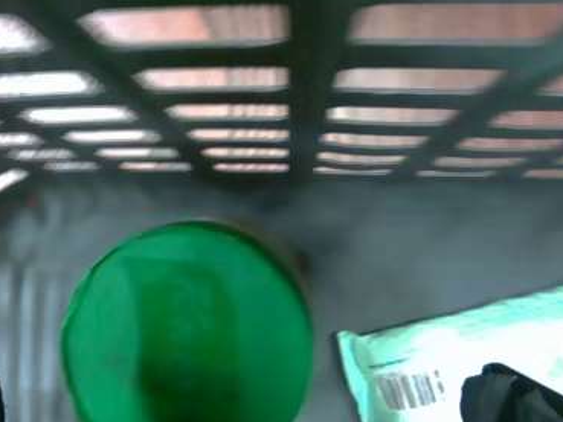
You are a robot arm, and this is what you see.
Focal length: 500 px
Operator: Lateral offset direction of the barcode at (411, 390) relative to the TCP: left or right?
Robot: It's right for the barcode at (411, 390).
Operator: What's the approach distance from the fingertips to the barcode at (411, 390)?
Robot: About 6.0 centimetres, forward only.
